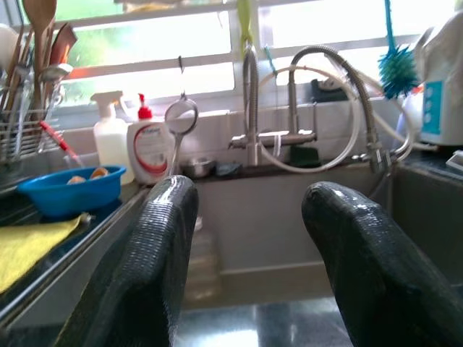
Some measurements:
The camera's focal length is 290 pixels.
Question: If the camera rolled a half turn around its lens axis, which side of the image would the bottle @ (x=110, y=130) be on, right or left?
Answer: right

Question: Which half of the photo would you search to find the bottle @ (x=110, y=130), right or left?
Answer: left

